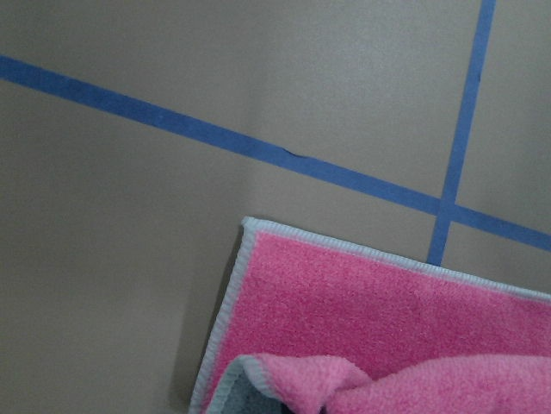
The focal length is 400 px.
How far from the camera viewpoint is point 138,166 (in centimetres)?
18.9

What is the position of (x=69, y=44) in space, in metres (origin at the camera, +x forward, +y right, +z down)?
(0.182, -0.094, -0.075)

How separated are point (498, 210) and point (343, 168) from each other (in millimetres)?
104

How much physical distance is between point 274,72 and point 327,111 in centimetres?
3.5

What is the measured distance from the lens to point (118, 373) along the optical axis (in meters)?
0.186

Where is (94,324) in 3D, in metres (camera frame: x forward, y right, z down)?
(0.184, -0.083, 0.053)

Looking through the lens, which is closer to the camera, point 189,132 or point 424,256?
point 189,132

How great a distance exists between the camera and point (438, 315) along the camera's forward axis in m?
0.230

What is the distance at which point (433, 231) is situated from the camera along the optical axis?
0.230 meters

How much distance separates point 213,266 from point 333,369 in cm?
7.4

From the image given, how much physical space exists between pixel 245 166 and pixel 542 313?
0.207 m

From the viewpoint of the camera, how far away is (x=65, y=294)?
181 millimetres

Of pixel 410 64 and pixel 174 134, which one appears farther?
pixel 410 64

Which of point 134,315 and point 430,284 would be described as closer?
point 134,315

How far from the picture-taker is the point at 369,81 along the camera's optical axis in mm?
220

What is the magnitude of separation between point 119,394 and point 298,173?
0.137 m

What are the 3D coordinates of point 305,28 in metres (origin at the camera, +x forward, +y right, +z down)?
(0.211, 0.016, -0.095)

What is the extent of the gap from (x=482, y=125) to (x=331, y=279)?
0.131 m

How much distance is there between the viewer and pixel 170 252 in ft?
0.633

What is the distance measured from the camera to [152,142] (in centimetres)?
19.1

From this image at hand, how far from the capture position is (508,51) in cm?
24.4
